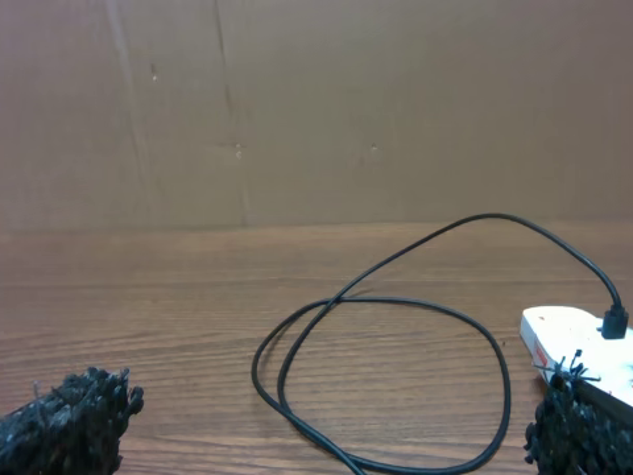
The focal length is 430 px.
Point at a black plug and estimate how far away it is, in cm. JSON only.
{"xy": [615, 322], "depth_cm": 28.7}
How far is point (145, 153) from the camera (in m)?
0.621
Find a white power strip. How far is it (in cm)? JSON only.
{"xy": [559, 329], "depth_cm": 33.2}
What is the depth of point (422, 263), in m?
0.518
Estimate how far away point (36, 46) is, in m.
0.568
